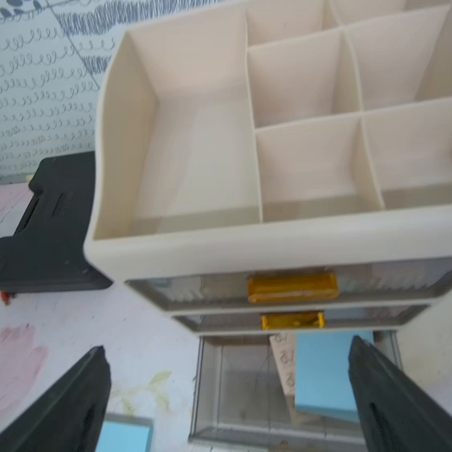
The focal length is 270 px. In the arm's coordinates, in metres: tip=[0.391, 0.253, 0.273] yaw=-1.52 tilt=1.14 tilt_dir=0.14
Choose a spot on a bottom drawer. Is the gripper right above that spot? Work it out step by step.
Bottom drawer: at (243, 410)
Spot straight below the gripper: (276, 409)
Offset right in the picture ≈ -0.036 m
Offset up in the picture ≈ -0.001 m
Picture right, in the arm's axes = (cos(yaw), sin(yaw)) = (cos(-1.52), sin(-1.52)) = (0.051, -0.999)
Picture up, in the arm's axes = (-sin(yaw), cos(yaw)) = (0.999, 0.051)
Move = offset right * picture right + offset up * picture up = -0.036 * (0.051, -0.999) + (-0.001) * (0.999, 0.051) = (-0.003, 0.036) m
Goal = tip + move = (0.391, 0.253) + (-0.003, 0.036) = (0.388, 0.289) m
Distance to move = sqrt((-0.003)^2 + 0.036^2) = 0.036 m
Lined up (within 0.02 m)? 0.036 >= 0.02, so no
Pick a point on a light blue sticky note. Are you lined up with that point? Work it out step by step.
Light blue sticky note: at (323, 385)
Spot straight below the gripper: (276, 409)
Offset right in the picture ≈ 0.051 m
Offset up in the picture ≈ 0.015 m
Picture right, in the arm's axes = (cos(yaw), sin(yaw)) = (cos(-1.52), sin(-1.52)) = (0.051, -0.999)
Picture up, in the arm's axes = (-sin(yaw), cos(yaw)) = (0.999, 0.051)
Move = offset right * picture right + offset up * picture up = 0.051 * (0.051, -0.999) + 0.015 * (0.999, 0.051) = (0.018, -0.050) m
Goal = tip + move = (0.391, 0.253) + (0.018, -0.050) = (0.409, 0.203) m
Distance to move = sqrt(0.018^2 + (-0.050)^2) = 0.053 m
Lined up (within 0.02 m)? 0.053 >= 0.02, so no
